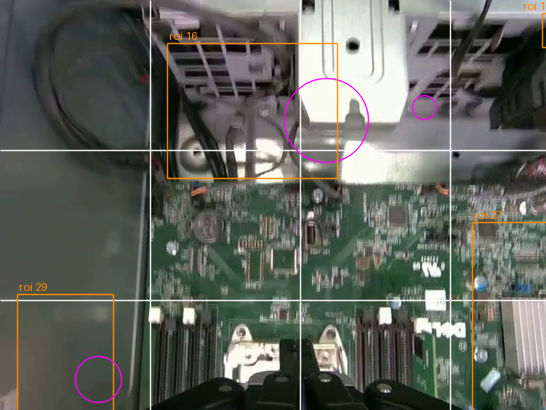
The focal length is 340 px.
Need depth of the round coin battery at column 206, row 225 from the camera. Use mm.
The distance from the camera to the round coin battery at column 206, row 225 is 215 millimeters.

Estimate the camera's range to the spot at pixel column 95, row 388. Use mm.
In camera coordinates, the spot at pixel column 95, row 388 has a depth of 165 millimeters.

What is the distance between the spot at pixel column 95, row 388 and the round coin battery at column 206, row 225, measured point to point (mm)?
From the spot at pixel column 95, row 388 to the round coin battery at column 206, row 225 it is 103 millimeters.

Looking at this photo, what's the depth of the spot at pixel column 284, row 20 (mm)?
The estimated depth of the spot at pixel column 284, row 20 from the camera is 158 millimeters.

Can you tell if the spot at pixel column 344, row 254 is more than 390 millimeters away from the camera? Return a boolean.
false

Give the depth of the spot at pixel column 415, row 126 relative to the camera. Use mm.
Seen from the camera, the spot at pixel column 415, row 126 lies at a depth of 241 millimeters.

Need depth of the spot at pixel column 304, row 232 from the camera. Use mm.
The distance between the lens and the spot at pixel column 304, row 232 is 215 millimeters.

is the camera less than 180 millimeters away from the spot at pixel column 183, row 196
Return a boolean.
false

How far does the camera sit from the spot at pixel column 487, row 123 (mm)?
The spot at pixel column 487, row 123 has a depth from the camera of 240 millimeters.

